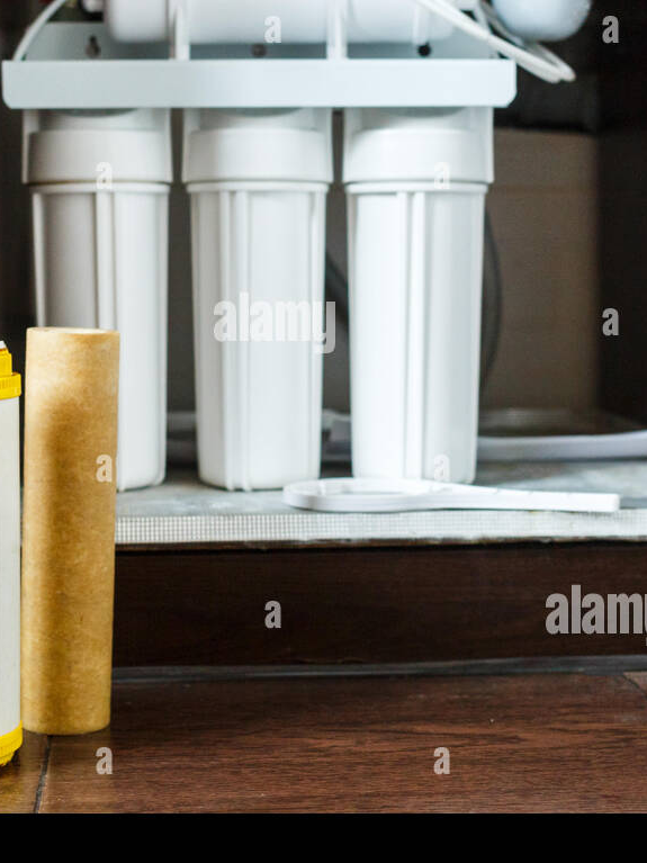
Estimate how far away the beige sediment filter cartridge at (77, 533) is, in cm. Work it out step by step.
Edges: (69, 328), (69, 734)
Physical size ≈ 27.0 cm
Size in the image = 734 − 328 = 406 px
Focal length ≈ 1290 px
Distance = focal length × physical size ÷ size in the image = 1290 × 27.0 ÷ 406 = 85.8 cm
